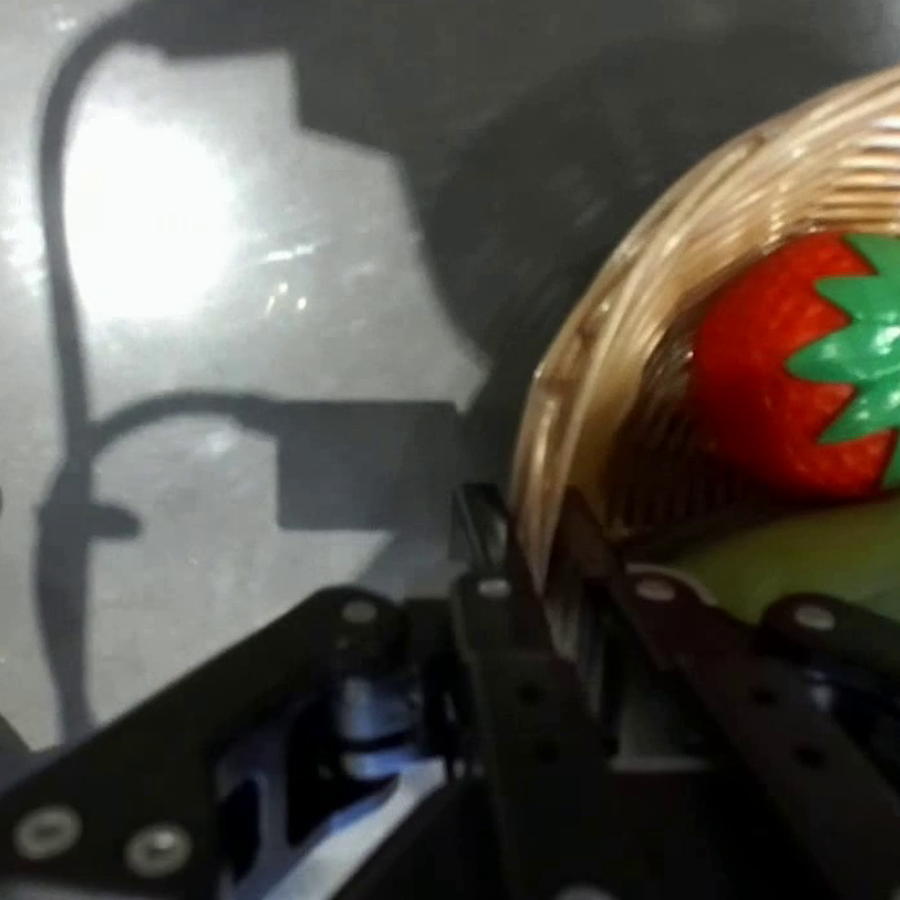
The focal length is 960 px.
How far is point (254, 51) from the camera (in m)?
0.183
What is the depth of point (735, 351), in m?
0.175
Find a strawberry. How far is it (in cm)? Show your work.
Pixel: (840, 345)
Endpoints: (834, 498), (843, 235)
Span in pixels = sqrt((843 - 834)**2 + (498 - 235)**2) = 263 px
True span ~ 4.7 cm
Depth = focal length * true span / span in pixels = 960 * 4.7 / 263 = 17.2 cm
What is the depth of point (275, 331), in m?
0.200
